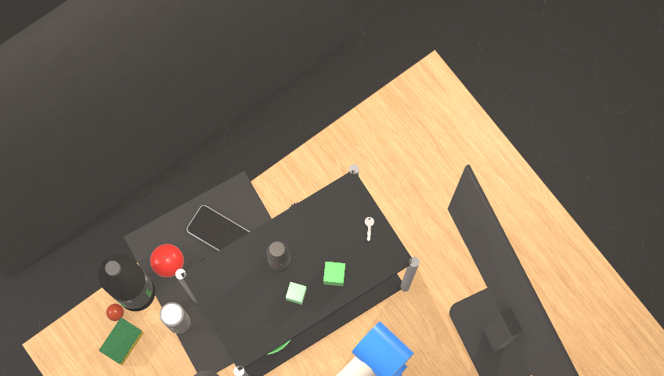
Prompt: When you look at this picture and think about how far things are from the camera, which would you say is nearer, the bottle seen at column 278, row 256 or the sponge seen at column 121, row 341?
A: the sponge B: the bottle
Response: B

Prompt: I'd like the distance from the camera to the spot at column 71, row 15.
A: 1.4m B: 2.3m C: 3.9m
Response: B

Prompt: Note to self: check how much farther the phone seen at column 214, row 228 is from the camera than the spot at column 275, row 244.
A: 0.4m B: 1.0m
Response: A

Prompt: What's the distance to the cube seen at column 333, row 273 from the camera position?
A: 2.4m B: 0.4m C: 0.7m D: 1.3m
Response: A

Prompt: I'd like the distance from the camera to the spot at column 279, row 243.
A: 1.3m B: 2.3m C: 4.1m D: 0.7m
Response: B

